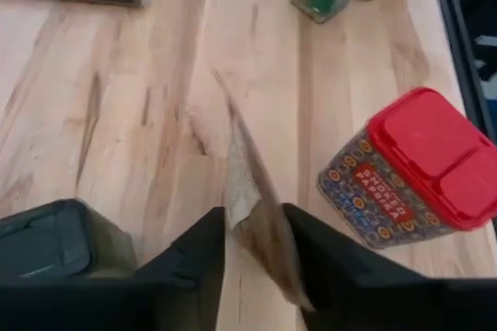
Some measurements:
(1) Operator check: the squat tin located at (417, 170) left or right of TCP? Tell me briefly.
Solution: It's right for the squat tin located at (417, 170).
(2) How far does the hand need to go straight ahead to be even with the squat tin located at (417, 170) in inches? Tell me briefly.
Solution: The squat tin located at (417, 170): 1.1 in.
